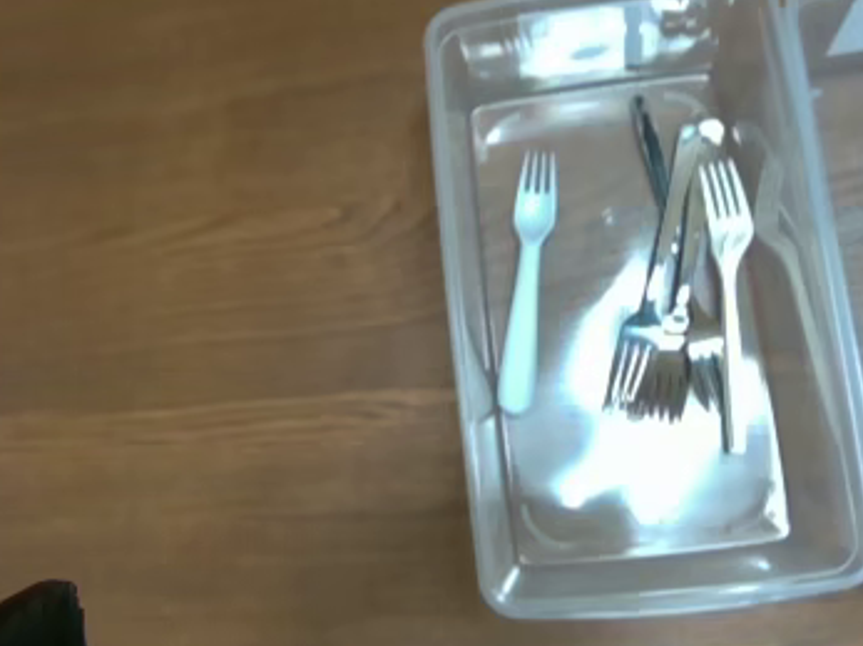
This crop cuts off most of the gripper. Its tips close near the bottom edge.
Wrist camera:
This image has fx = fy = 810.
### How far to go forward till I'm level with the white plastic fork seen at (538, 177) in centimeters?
43.0 cm

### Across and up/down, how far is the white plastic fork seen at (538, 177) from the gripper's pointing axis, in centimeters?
3.4 cm right / 6.1 cm down

